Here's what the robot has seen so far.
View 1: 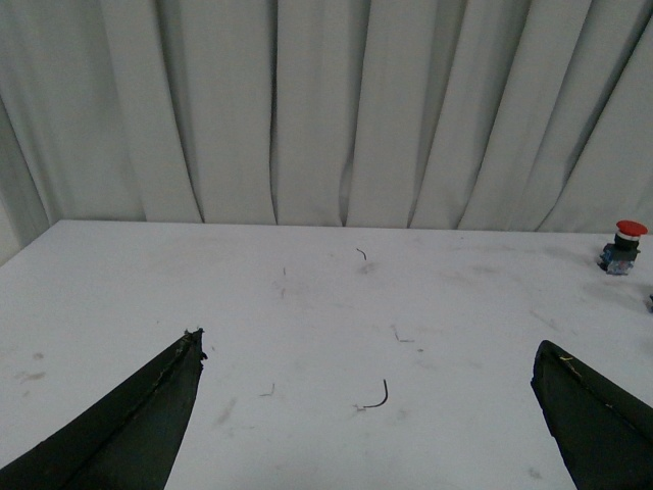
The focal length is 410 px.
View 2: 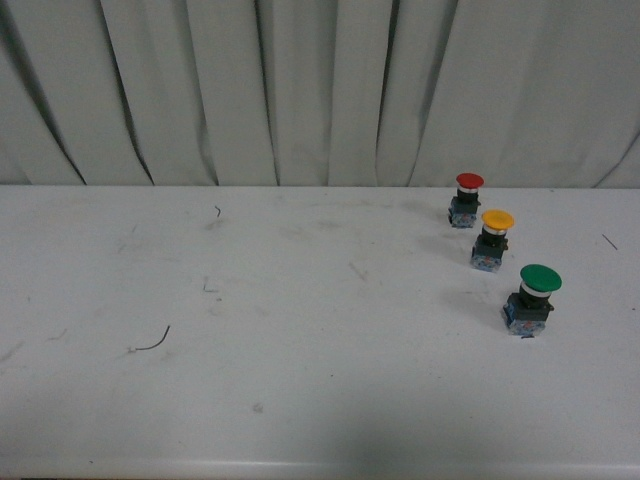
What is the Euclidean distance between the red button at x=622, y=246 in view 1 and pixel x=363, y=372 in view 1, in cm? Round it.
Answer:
Somewhere around 44 cm.
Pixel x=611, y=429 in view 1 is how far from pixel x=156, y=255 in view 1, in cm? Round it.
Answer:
Around 61 cm, point to point.
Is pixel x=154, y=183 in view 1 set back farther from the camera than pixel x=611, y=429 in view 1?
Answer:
Yep
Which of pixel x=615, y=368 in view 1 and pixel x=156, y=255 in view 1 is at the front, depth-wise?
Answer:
Pixel x=615, y=368 in view 1 is nearer.
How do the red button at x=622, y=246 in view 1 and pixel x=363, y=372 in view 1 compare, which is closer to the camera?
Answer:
The nearer one is pixel x=363, y=372 in view 1.
